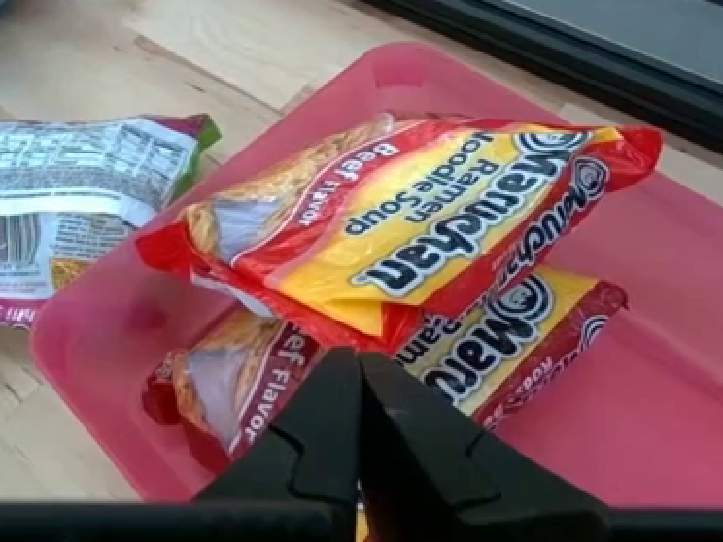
Ranking the point at [535, 166] and the point at [607, 344] by depth, the farther comes out as the point at [607, 344].
Comparing the point at [346, 408] with the point at [333, 138], the object at greater depth is the point at [333, 138].
In camera coordinates, the point at [240, 197] has a depth of 21.1 centimetres.
Judging by eye, the point at [74, 323] is 20.1 centimetres from the camera.
The vector from the point at [240, 197] to the point at [74, 323] has a length of 6.9 centimetres.
In this image, the depth of the point at [205, 443] is roughly 21.0 centimetres.
